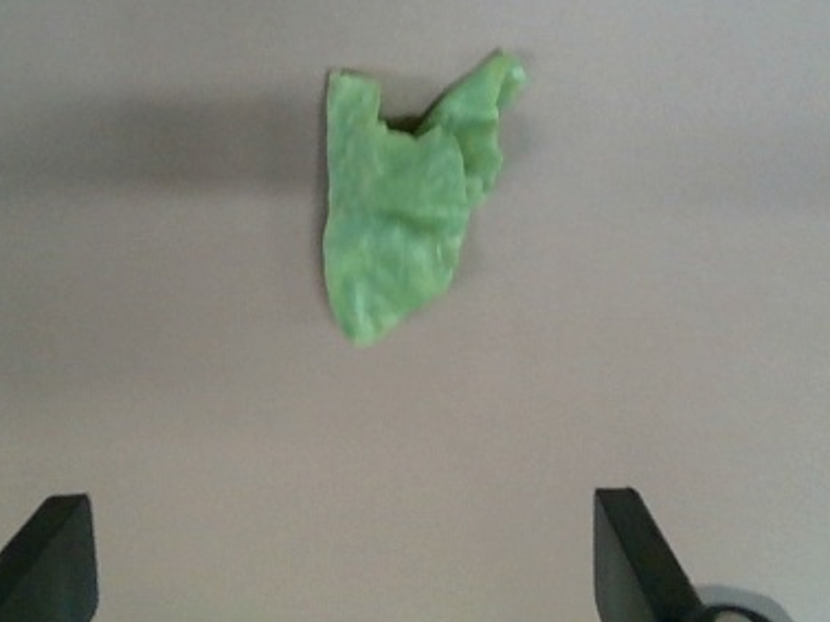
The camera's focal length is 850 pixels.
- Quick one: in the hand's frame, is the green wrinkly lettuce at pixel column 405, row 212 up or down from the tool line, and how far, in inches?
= up 1.2
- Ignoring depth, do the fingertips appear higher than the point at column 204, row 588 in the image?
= yes
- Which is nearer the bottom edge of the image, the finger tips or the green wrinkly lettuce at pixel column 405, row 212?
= the finger tips
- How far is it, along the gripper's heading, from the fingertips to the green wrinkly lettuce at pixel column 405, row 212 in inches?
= 7.1
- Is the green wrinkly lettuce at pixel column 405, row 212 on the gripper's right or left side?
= right
